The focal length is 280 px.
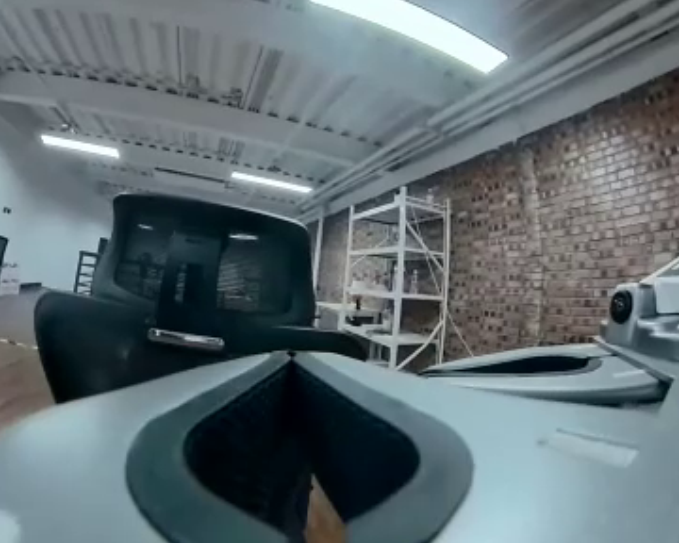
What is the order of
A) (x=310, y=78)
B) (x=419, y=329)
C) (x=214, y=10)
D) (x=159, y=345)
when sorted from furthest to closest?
(x=419, y=329) > (x=310, y=78) > (x=214, y=10) > (x=159, y=345)

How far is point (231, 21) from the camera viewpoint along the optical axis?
1.359 m

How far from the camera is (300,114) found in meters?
3.058

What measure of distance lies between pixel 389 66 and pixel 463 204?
154.1cm

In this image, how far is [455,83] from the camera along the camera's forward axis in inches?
89.87

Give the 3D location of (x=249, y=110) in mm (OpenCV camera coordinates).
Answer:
(-1060, -1948, 2959)

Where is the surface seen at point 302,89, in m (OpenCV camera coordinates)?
(-0.342, -1.895, 2.562)

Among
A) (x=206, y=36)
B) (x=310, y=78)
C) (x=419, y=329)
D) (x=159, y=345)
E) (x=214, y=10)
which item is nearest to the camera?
(x=159, y=345)

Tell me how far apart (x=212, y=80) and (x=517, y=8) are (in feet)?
9.461

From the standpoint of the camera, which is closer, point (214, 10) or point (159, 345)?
point (159, 345)

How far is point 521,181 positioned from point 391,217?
4.705 ft

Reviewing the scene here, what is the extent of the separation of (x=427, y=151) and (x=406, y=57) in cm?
140.5

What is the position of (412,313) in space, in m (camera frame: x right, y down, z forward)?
(0.847, 0.504, 3.383)

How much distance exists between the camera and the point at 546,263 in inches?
79.97

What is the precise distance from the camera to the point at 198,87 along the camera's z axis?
247.8cm

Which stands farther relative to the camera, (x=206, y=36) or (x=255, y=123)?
(x=255, y=123)

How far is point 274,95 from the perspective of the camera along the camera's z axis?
2.677m

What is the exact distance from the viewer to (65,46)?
1458mm

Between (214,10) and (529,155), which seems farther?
(529,155)

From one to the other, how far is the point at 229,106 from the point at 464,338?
3.603 m

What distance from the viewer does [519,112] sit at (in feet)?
6.999

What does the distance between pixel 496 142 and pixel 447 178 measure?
2.257 feet

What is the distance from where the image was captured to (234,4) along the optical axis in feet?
4.409
